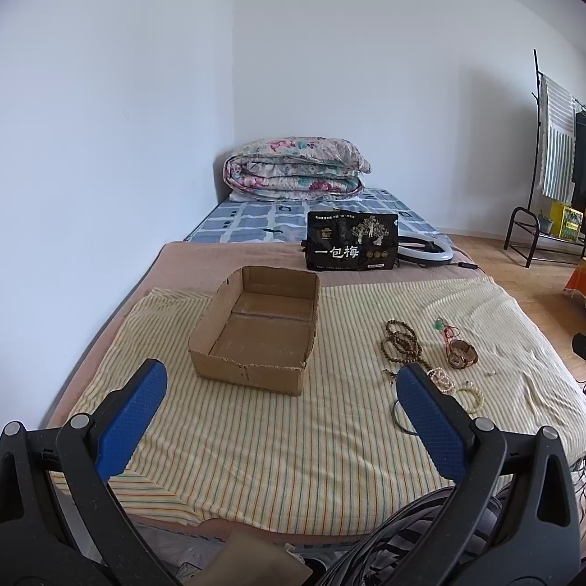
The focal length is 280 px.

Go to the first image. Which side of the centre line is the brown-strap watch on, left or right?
right

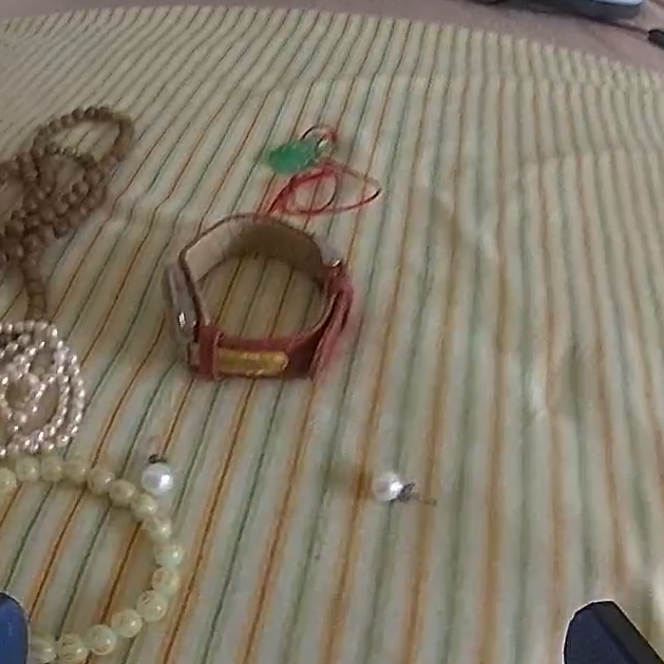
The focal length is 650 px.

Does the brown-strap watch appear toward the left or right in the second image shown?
left

